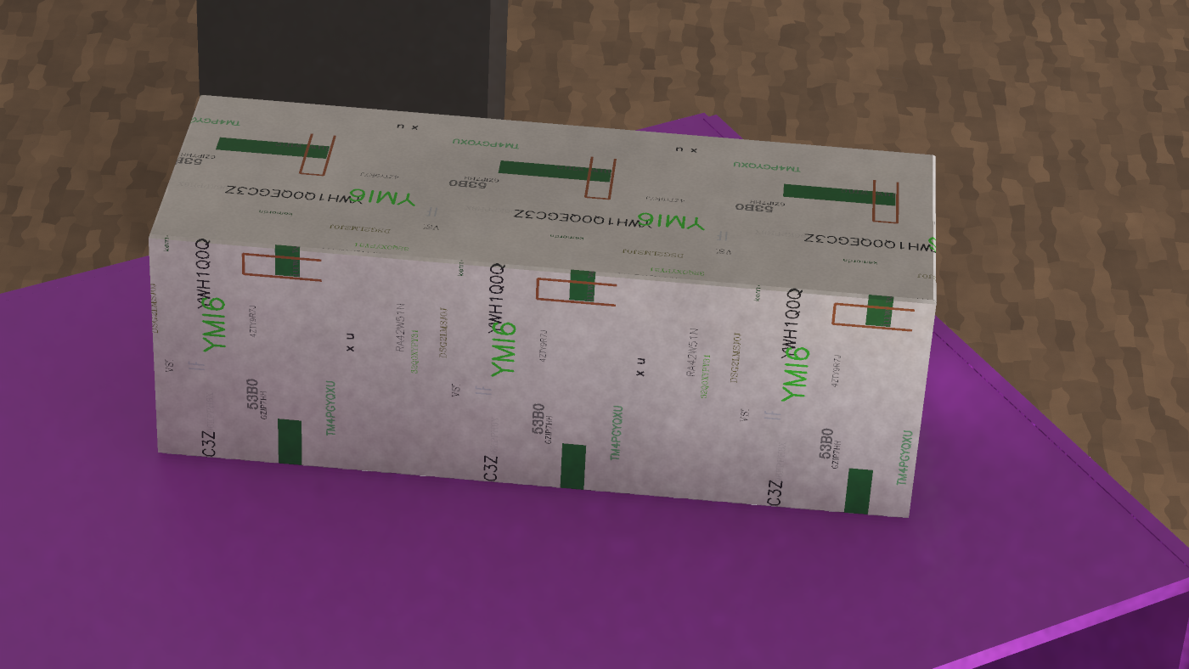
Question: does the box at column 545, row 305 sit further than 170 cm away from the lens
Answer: No

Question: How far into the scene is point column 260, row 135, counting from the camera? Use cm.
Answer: 88.4 cm

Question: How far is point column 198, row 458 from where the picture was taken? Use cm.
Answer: 88.2 cm

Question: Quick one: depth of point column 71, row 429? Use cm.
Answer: 89.0 cm

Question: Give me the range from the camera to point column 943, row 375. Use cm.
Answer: 93.0 cm

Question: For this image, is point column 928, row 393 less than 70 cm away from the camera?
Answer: No

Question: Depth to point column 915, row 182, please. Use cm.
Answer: 87.9 cm

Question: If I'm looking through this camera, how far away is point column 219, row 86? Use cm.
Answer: 256.1 cm

